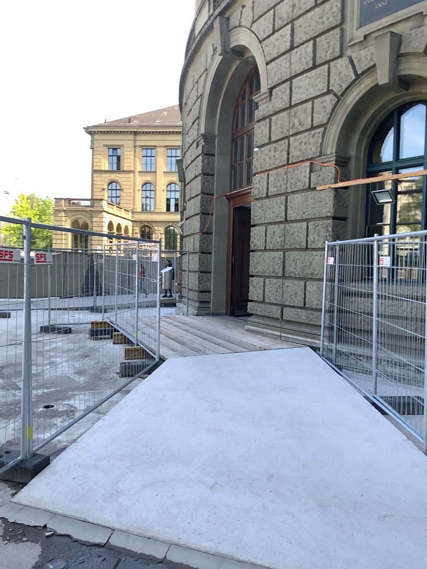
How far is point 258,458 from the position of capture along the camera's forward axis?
380 centimetres

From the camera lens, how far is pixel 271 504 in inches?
124

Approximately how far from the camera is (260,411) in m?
4.77

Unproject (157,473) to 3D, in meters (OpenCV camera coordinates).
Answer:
(-0.41, 1.46, 3.54)

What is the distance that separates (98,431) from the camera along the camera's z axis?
13.8ft

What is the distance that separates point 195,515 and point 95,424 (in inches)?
67.4

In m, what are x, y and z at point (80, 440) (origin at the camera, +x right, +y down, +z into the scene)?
(-1.15, 1.40, 4.09)

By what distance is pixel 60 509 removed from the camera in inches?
120

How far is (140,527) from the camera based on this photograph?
9.60ft

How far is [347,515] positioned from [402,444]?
135 centimetres

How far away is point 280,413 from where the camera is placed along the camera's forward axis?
15.5ft

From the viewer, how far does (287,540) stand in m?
2.80

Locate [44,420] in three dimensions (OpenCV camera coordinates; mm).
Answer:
(-1651, 1393, 4645)

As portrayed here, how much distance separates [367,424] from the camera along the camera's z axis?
452cm
